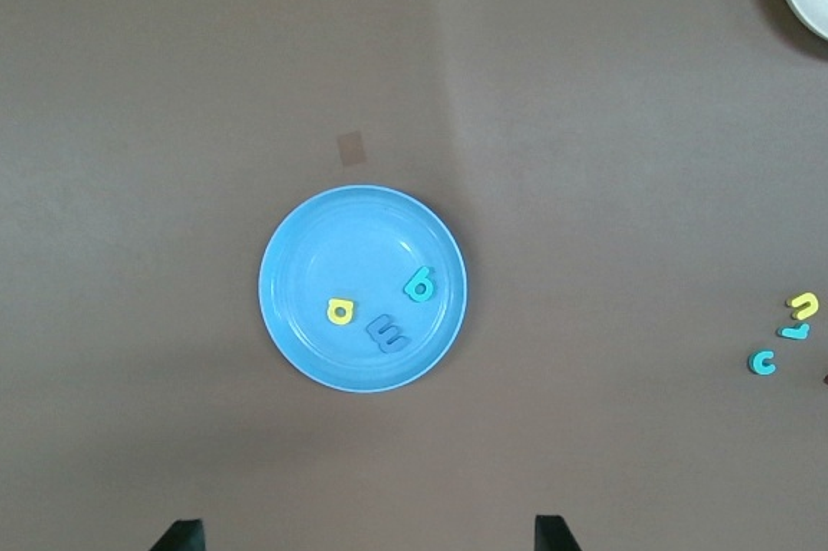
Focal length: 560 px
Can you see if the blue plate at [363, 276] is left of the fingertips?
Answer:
Yes
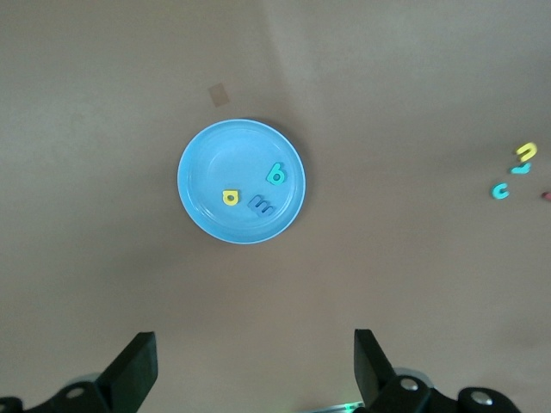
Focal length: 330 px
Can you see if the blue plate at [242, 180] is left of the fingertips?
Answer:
Yes
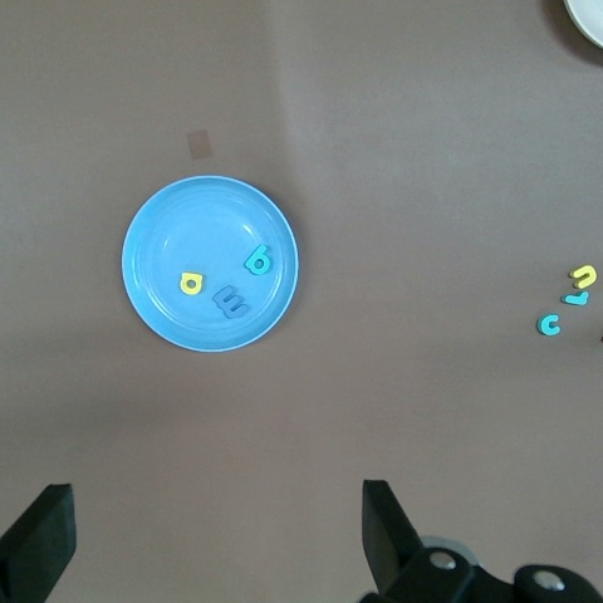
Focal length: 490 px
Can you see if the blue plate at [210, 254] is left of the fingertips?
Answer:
Yes
